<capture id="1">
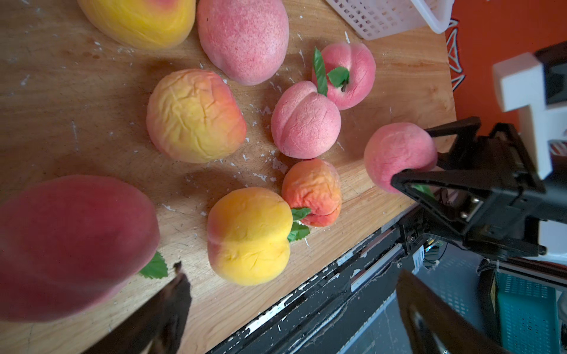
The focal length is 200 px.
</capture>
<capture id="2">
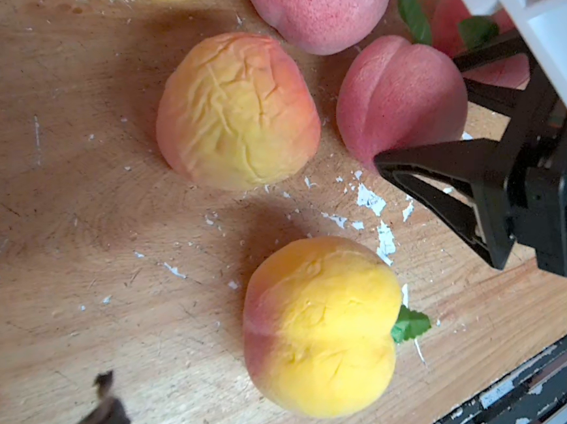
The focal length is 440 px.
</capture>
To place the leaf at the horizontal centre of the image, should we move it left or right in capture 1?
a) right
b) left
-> a
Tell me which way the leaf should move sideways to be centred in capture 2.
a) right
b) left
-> b
